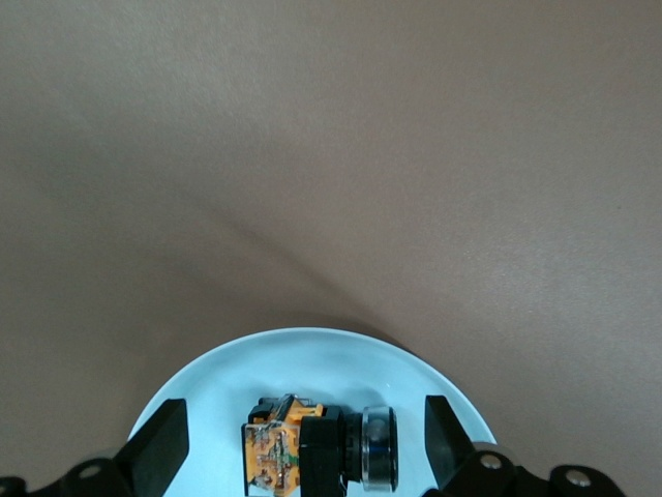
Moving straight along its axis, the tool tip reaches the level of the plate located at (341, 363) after 1 inch.
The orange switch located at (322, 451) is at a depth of 7 inches.
